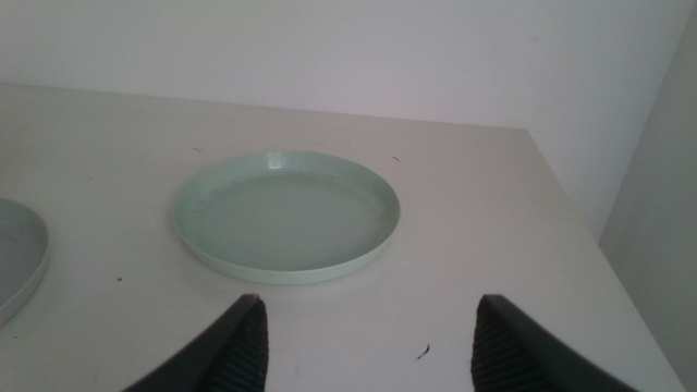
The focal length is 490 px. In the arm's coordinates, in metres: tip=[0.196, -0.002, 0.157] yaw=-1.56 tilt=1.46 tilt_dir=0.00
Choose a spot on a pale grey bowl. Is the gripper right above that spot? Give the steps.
Pale grey bowl: pixel (20, 261)
Going straight down, the gripper lands: below the picture
Gap right in the picture ≈ -0.234 m
Gap up in the picture ≈ 0.197 m
Picture right, in the arm's axes = (cos(yaw), sin(yaw)) = (cos(-1.56), sin(-1.56)) = (0.011, -1.000)
Picture up, in the arm's axes = (-sin(yaw), cos(yaw)) = (1.000, 0.011)
Move = gap right * picture right + gap up * picture up = -0.234 * (0.011, -1.000) + 0.197 * (1.000, 0.011) = (0.194, 0.236) m
New position = tip + move = (0.196, -0.002) + (0.194, 0.236) = (0.390, 0.234) m
Length of the move = sqrt(0.194^2 + 0.236^2) = 0.306 m
Lined up (within 0.02 m)? 0.306 >= 0.02, so no
